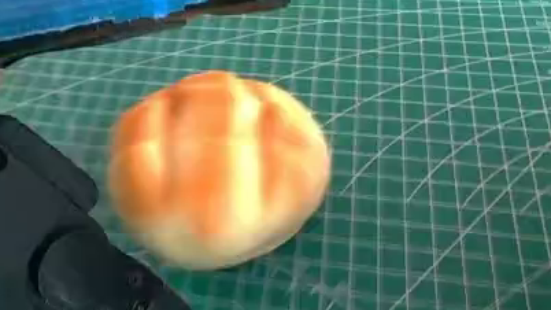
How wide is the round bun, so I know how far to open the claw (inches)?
2.9 inches.

